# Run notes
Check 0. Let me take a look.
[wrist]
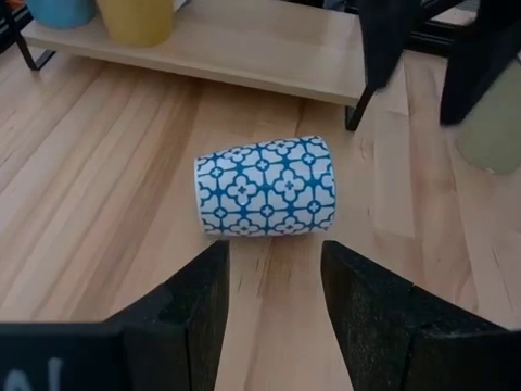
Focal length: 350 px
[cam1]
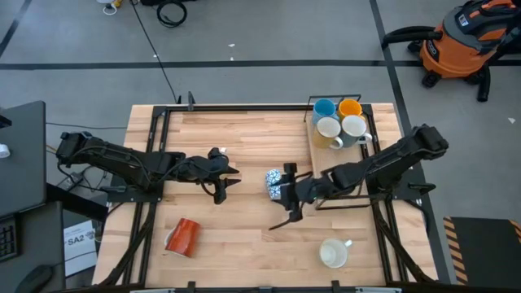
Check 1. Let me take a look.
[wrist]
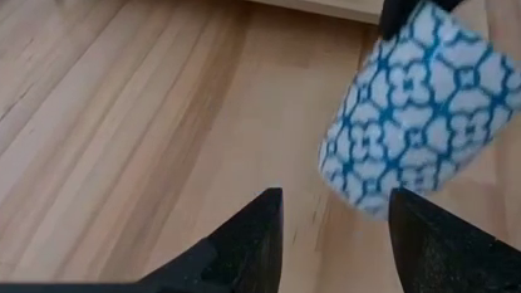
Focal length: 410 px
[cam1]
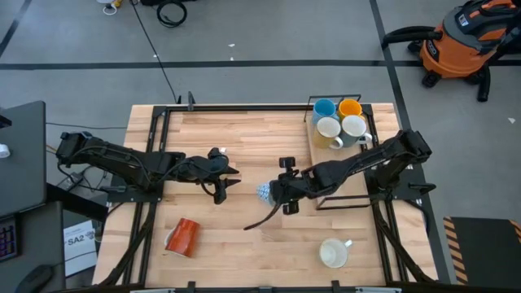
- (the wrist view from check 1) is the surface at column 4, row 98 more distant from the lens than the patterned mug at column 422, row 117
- yes
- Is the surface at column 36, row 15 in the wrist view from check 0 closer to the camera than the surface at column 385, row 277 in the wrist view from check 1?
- no
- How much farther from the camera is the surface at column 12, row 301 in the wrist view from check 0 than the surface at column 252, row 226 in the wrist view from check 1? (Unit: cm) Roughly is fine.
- 18 centimeters
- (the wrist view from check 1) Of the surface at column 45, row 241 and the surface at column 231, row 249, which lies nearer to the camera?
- the surface at column 231, row 249
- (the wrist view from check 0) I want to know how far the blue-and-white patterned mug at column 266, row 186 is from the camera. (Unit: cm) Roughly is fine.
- 27 centimeters
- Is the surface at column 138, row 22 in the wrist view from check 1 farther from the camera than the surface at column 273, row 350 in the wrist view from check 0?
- yes
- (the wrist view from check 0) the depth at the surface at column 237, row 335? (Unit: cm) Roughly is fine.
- 27 centimeters
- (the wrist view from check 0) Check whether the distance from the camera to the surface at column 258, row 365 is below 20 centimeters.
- no
